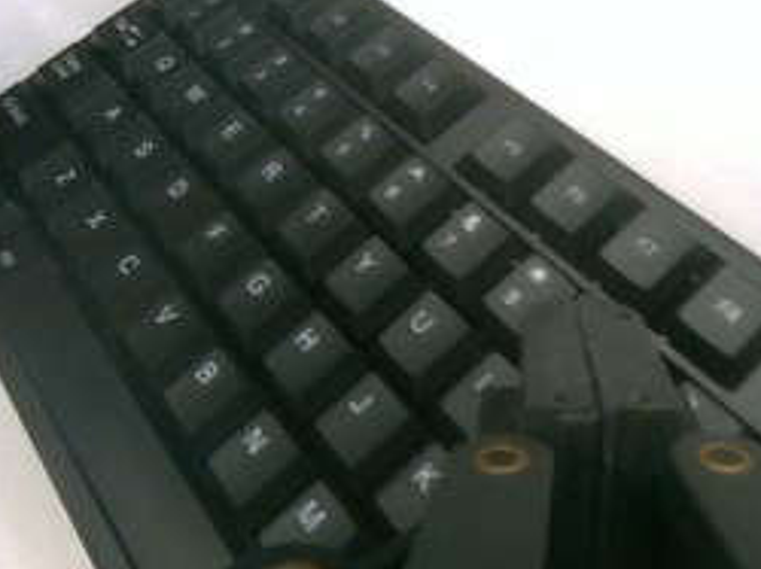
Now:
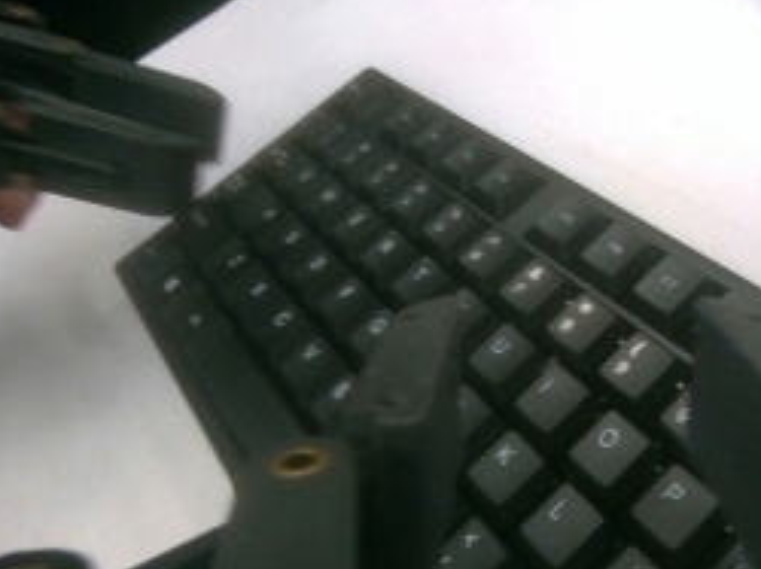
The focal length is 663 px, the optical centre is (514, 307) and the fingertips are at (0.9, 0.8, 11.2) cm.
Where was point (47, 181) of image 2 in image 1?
out of view
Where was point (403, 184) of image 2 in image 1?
[295, 84]
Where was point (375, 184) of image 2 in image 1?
[259, 81]
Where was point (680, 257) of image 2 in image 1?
[658, 209]
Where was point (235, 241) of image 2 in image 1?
[66, 149]
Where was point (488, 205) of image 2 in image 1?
[409, 122]
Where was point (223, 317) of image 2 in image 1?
[47, 257]
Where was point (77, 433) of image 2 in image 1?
out of view
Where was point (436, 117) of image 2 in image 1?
out of view
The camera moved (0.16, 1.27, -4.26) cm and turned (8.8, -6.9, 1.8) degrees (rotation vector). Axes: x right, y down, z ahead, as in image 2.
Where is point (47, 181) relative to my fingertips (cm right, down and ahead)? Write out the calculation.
Same point in image 1: out of view, so can't triangulate
Depth by eye ≈ 17.8 cm
Right of the camera ≈ -12.7 cm
Down from the camera ≈ -3.4 cm
Offset = (right, down, depth) − fingertips = (-12.7, -3.4, 17.8) − (0.9, 0.8, 11.2) = (-13.6, -4.2, 6.6) cm
Would the fingertips close on that exact spot? no
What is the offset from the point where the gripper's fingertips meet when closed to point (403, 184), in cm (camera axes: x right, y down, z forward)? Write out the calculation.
Same point in image 1: (295, 84)
Lens distortion: small
Without the rotation = (295, 84) rotated by (-8.8, 6.9, -1.8) degrees = (382, 203)
Disparity in x = 382 − 403 = -21 px
Pixels from centre = 382 − 514 = -132 px
Depth = (focal length × move right − pixels from centre × move ahead) / disparity = (663 × 0.16 − (-132) × (-4.26)) / (-21) = (106.08 − 562.32) / (-21) = -456.24 / (-21) = 21.7 cm
Right of the camera = (x − centre x) × depth / focal length = (403 − 514) × 21.7 / 663 = -3.6 cm
Down from the camera = (y − centre y) × depth / focal length = (184 − 307) × 21.7 / 663 = -4.0 cm
Offset = (right, down, depth) − fingertips = (-3.6, -4.0, 21.7) − (0.9, 0.8, 11.2) = (-4.5, -4.8, 10.5) cm
Would the fingertips close on that exact spot? no
